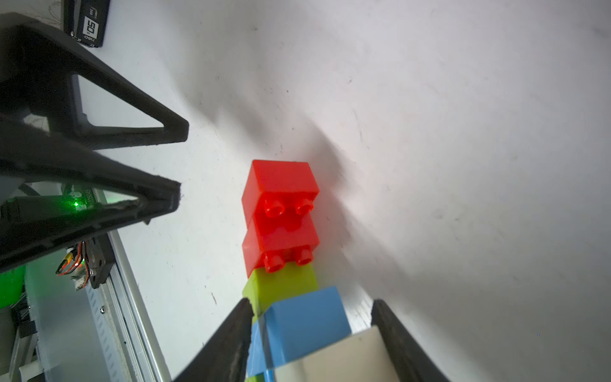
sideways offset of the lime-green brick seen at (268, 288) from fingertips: left by 0.7 inches
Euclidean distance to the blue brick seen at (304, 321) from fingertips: 0.6 inches
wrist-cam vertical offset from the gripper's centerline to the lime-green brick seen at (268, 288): up by 0.3 inches
